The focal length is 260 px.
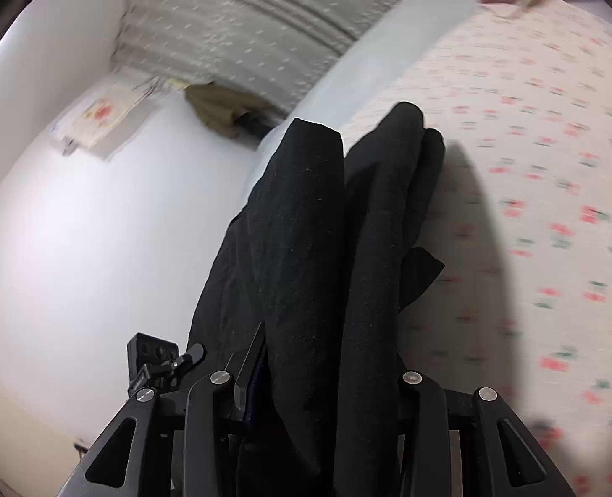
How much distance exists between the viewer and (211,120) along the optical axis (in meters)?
1.945

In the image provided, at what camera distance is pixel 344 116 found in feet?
1.600

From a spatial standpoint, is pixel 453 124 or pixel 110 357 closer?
pixel 453 124

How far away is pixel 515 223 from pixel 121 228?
6.602ft

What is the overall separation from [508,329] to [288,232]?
12.8 cm

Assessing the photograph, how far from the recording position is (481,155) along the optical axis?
160 mm

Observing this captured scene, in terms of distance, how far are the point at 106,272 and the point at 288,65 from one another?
195.9cm

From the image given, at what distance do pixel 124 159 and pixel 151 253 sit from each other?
893 mm

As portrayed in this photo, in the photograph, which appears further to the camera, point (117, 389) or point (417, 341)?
point (117, 389)

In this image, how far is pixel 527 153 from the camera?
119 millimetres

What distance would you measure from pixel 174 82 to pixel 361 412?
2786mm

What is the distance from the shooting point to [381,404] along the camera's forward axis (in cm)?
6.5

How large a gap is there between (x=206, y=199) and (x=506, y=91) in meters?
2.041

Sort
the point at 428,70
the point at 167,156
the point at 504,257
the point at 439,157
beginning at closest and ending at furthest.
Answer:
the point at 504,257 < the point at 439,157 < the point at 428,70 < the point at 167,156

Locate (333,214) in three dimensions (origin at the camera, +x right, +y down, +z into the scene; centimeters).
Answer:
(1.1, -1.4, 10.2)

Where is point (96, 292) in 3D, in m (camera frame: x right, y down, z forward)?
(-1.388, 0.270, 1.271)

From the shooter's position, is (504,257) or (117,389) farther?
(117,389)

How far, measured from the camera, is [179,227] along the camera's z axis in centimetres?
173.8

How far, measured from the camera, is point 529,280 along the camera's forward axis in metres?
0.103

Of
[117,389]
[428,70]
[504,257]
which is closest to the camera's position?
[504,257]

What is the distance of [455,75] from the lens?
210 millimetres

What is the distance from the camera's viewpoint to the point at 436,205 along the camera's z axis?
19.1 cm

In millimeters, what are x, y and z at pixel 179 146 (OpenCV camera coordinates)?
(-1115, -902, 1949)
